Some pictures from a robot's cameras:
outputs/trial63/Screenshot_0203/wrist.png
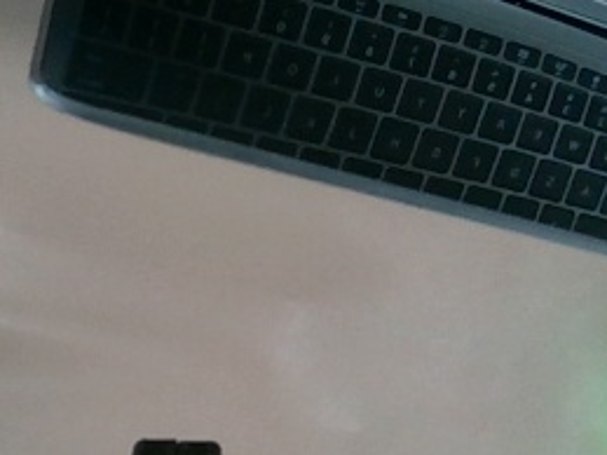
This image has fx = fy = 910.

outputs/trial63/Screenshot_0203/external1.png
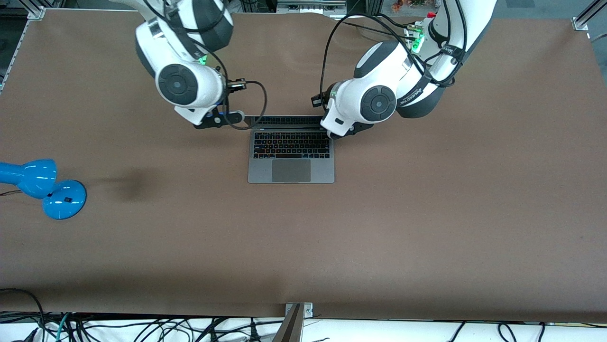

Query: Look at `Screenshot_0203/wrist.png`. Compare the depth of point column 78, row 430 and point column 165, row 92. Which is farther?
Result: point column 78, row 430
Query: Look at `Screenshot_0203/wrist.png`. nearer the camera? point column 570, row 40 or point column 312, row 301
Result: Closer: point column 570, row 40
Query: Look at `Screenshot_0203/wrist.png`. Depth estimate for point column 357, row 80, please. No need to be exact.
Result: Point column 357, row 80 sits about 0.39 m away.
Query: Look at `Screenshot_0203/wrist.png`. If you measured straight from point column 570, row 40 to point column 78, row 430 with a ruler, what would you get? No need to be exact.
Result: That's roughly 0.40 m.
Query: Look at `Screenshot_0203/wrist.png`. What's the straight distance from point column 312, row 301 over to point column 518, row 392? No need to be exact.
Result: About 0.17 m apart.
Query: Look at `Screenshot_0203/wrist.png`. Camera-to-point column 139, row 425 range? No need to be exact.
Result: Looks like 0.61 m.
